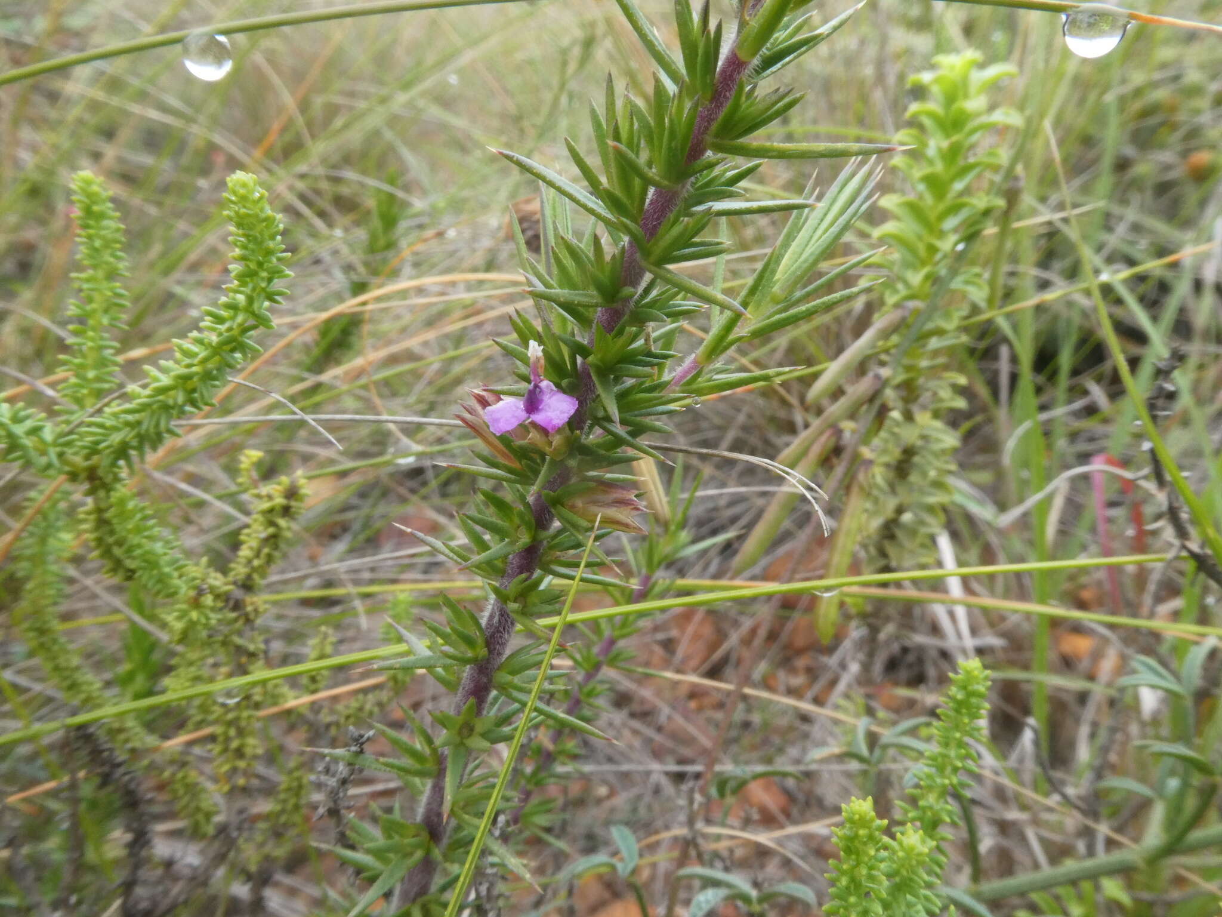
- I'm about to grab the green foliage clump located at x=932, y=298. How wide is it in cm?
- 1.9 centimetres.
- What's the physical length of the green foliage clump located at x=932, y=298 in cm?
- 10.6 centimetres.
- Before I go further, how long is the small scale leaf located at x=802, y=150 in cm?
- 2.3 centimetres.
